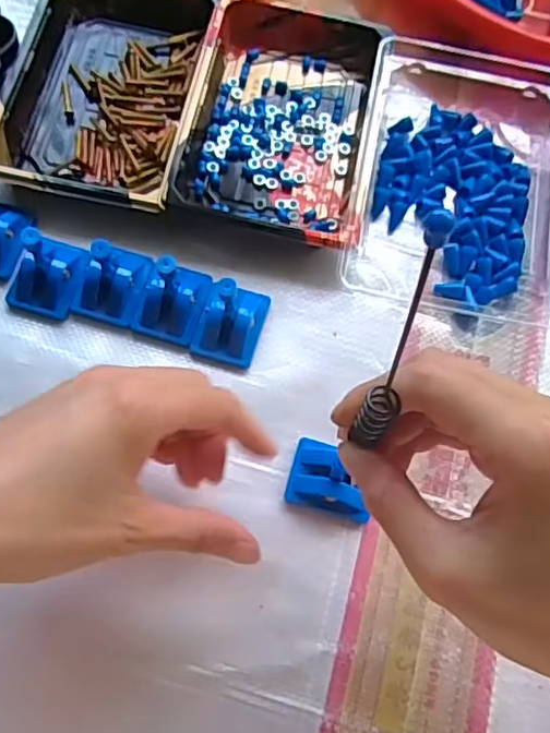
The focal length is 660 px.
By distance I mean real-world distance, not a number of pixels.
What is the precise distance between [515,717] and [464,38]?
394 millimetres

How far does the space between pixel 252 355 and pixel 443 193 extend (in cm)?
15.5

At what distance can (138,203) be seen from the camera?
37.2cm

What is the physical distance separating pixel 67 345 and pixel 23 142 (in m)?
0.14

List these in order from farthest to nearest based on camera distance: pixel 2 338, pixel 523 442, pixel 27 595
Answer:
pixel 2 338, pixel 27 595, pixel 523 442

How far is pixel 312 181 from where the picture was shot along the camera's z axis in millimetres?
404

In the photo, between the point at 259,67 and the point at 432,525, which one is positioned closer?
the point at 432,525

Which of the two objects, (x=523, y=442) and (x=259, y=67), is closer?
(x=523, y=442)

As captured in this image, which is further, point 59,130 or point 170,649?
point 59,130

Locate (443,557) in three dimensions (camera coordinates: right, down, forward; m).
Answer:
(0.056, 0.064, 0.219)

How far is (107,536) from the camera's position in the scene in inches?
9.44

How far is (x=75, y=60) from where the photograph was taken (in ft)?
1.40

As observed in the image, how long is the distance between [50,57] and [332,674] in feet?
1.30

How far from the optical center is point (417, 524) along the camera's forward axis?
0.745 ft

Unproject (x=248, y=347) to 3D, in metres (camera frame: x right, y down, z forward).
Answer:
(-0.014, -0.010, 0.357)

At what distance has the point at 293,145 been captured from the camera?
410 mm

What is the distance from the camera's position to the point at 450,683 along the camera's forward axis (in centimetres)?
30.4

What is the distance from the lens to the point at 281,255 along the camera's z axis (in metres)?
0.39

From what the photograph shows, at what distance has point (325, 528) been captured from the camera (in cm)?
32.8

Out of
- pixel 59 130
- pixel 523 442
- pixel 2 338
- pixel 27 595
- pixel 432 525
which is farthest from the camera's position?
pixel 59 130

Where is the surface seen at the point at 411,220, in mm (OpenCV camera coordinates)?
(81, -86, 400)

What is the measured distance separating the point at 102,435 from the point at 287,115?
267mm
